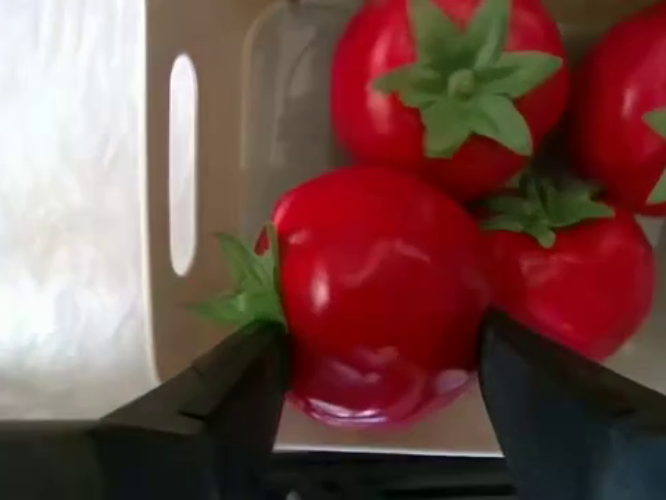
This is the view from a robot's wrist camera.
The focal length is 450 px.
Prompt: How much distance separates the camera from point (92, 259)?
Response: About 19.0 cm.

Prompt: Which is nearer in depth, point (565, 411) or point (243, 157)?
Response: Point (565, 411).

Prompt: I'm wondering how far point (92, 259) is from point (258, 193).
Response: About 7.6 cm.

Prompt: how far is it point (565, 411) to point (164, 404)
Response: About 5.9 cm.

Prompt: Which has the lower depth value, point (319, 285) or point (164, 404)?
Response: Point (164, 404).

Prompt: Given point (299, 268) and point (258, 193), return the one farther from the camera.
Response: Point (258, 193).

